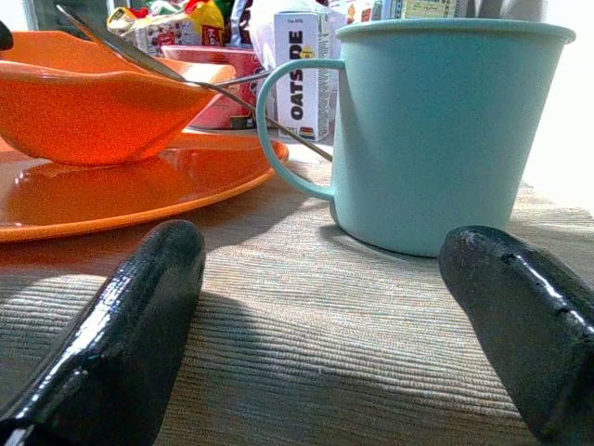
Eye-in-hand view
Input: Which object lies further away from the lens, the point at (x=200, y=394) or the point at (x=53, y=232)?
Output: point at (x=53, y=232)
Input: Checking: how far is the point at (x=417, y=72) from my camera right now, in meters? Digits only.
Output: 0.123
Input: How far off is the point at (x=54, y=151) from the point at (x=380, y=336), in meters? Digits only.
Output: 0.204
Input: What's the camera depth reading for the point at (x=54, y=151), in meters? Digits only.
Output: 0.208
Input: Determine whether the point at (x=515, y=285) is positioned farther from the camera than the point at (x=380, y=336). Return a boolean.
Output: false
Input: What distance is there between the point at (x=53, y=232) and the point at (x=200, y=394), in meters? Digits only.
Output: 0.079
